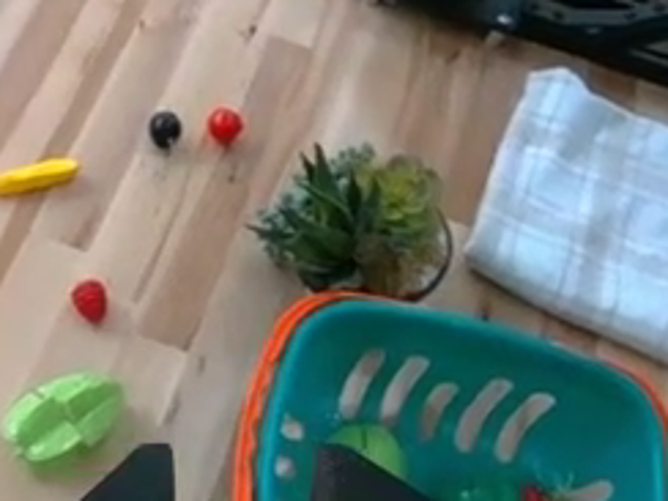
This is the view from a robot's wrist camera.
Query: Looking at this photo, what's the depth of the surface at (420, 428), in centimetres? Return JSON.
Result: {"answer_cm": 57.3}
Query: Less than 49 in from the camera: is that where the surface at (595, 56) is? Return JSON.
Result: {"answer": true}
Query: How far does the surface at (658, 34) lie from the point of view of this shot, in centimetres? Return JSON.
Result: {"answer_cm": 78.5}
